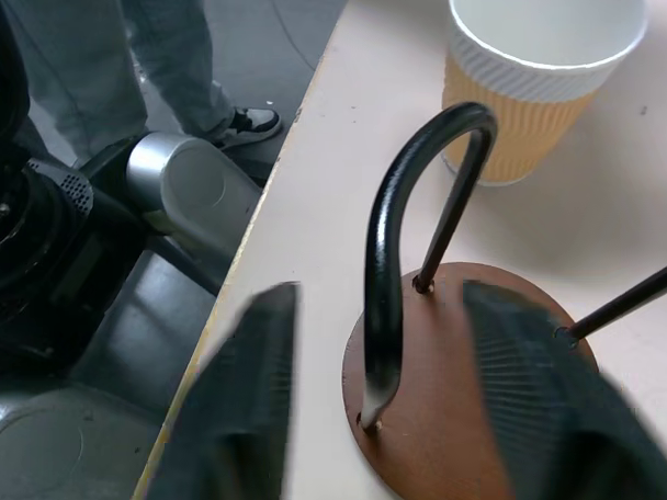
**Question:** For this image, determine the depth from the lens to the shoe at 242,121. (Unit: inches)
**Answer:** 46.8 in

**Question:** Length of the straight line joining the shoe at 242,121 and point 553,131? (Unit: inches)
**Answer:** 43.4 in

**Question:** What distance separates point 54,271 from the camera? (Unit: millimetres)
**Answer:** 295 mm

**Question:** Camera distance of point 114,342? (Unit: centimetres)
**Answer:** 102.7 cm

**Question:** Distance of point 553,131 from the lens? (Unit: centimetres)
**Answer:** 18.3 cm

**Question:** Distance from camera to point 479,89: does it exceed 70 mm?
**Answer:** yep

